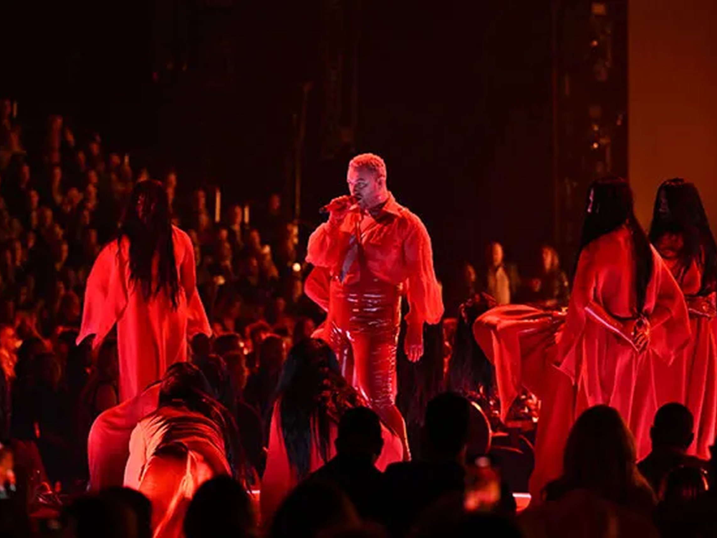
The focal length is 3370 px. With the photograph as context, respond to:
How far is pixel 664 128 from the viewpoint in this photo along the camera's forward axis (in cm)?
3990

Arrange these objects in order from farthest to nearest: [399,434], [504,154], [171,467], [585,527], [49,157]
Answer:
1. [504,154]
2. [49,157]
3. [399,434]
4. [171,467]
5. [585,527]

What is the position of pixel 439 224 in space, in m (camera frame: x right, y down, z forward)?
(1.01, -0.55, 42.26)

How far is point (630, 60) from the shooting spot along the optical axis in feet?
132

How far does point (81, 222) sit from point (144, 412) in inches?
695

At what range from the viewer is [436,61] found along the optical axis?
42.8m

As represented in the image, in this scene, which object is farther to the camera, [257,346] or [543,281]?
[543,281]

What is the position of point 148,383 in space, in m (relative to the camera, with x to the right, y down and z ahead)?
(-1.23, 0.67, 19.75)

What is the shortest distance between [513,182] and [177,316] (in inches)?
894

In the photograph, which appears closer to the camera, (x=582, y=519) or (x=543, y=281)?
(x=582, y=519)

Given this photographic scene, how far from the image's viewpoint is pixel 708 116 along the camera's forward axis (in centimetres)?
3949

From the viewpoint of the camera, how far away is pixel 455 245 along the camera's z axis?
42574 millimetres

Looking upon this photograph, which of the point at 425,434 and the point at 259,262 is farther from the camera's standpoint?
the point at 259,262

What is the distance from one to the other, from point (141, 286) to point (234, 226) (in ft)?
60.9

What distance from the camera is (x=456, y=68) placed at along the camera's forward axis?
140 feet

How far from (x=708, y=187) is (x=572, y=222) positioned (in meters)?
2.32

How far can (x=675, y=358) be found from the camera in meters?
18.6

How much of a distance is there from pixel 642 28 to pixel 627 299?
22199 millimetres

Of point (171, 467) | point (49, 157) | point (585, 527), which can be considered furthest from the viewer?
point (49, 157)

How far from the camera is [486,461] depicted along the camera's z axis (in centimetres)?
987

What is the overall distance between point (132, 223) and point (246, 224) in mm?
21086

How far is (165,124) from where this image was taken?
43.0 metres

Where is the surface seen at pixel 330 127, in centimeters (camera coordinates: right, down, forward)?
(-36, -180, 4298)
